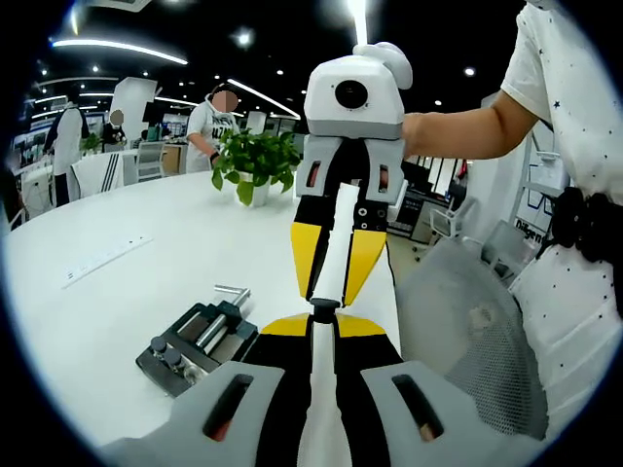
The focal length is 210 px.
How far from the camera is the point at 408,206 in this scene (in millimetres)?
2685

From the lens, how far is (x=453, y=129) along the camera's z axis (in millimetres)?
209

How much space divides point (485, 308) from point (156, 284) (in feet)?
1.76

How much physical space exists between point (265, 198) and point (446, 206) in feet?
8.67

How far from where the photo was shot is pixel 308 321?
102 millimetres

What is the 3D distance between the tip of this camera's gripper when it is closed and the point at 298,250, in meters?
0.05

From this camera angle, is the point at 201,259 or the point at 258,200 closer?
the point at 201,259

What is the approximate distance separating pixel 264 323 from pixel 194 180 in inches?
41.94

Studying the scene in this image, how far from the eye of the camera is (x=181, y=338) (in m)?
0.17

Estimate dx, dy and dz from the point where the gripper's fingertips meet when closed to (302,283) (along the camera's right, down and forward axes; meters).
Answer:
(-0.015, -0.022, 0.013)

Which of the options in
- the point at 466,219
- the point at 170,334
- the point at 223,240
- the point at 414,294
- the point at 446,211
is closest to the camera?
the point at 170,334

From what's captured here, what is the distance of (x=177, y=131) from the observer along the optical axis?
406.4cm

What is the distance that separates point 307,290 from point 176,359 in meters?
0.16

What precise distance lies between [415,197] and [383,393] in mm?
2913

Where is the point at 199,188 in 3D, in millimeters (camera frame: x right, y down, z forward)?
(-601, -193, 889)

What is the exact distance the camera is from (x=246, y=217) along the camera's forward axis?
68.1 cm

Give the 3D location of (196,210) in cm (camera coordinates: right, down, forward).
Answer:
(-43.8, -5.8, 63.5)

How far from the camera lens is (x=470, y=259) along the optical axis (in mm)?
291

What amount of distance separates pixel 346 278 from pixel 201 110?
5.564 ft

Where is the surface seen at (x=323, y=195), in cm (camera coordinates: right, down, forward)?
(0.3, -2.3, 14.7)

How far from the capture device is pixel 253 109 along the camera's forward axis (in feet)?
16.68

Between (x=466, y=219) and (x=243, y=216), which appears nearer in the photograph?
(x=243, y=216)

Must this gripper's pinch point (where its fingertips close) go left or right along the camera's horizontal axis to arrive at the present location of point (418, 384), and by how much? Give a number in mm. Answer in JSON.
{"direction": "right", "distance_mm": 29}

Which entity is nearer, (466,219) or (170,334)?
(170,334)

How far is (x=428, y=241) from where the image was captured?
8.740ft

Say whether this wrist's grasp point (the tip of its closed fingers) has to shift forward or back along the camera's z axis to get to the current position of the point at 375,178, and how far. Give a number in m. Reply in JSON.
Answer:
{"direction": "forward", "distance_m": 0.026}

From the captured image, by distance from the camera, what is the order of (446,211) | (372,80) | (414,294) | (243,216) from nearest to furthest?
(372,80), (414,294), (243,216), (446,211)
